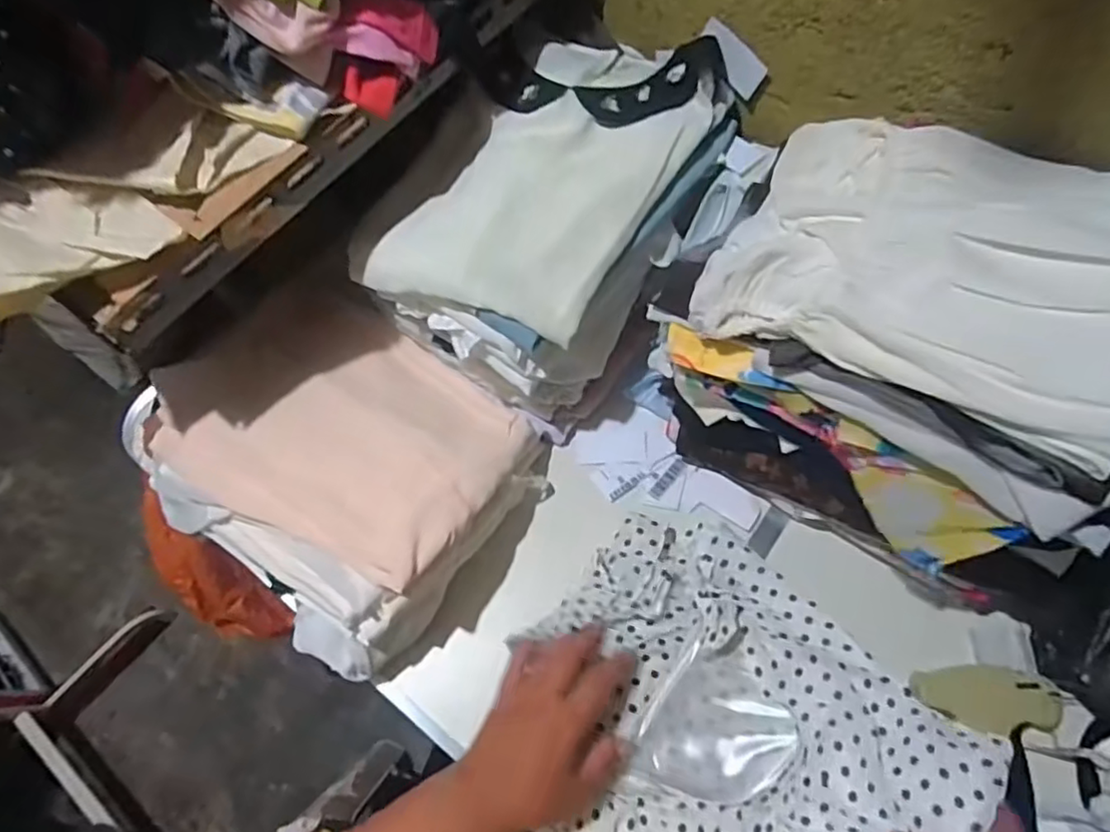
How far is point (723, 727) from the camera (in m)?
0.498
